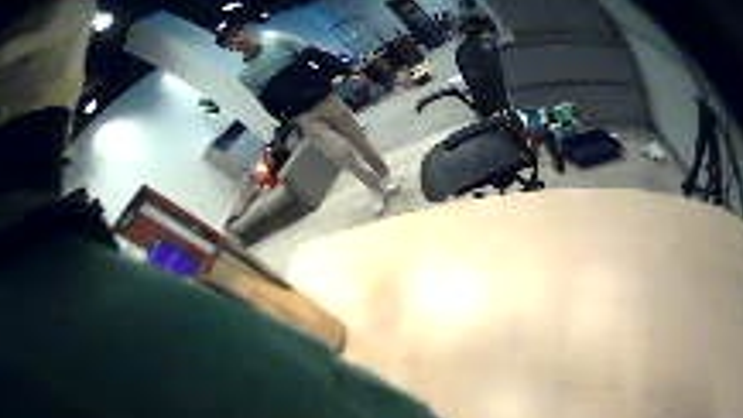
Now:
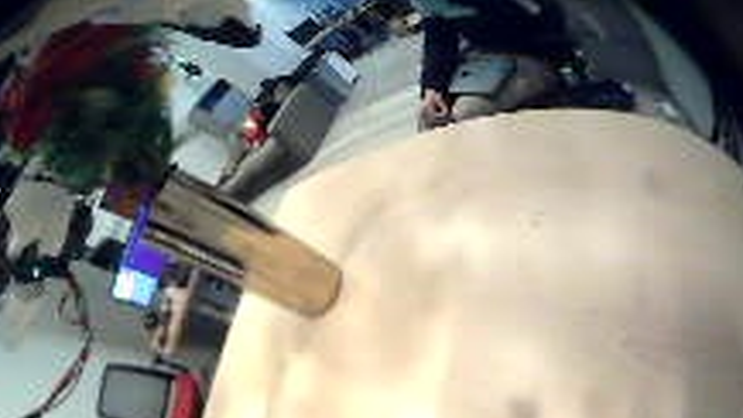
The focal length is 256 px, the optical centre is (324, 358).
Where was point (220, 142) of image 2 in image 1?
[232, 182]
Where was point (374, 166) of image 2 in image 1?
[378, 239]
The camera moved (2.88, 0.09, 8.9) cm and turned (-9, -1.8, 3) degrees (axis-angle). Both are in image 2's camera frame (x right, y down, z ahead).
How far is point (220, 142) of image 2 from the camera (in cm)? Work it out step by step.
Same point in image 1: (232, 182)
Lens distortion: too large to triangulate
Estimated depth ≈ 305.8 cm
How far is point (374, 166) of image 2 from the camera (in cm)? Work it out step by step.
Same point in image 1: (378, 239)
Lens distortion: too large to triangulate
Estimated depth ≈ 41.9 cm
